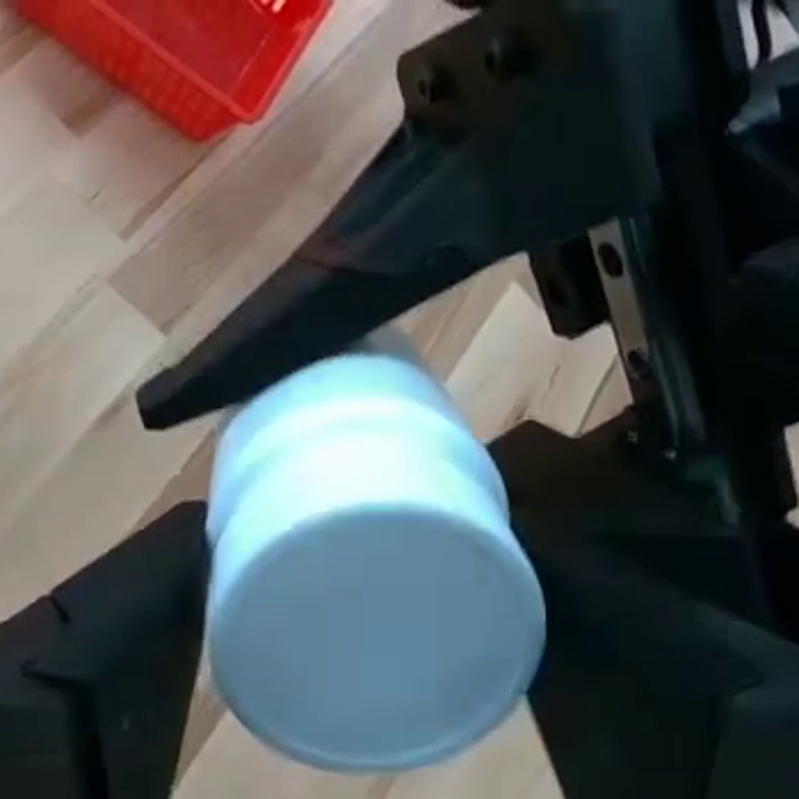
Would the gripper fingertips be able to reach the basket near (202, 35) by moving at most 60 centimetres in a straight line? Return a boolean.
True

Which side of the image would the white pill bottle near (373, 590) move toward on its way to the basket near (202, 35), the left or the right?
left

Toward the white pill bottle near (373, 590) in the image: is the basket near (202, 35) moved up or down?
down

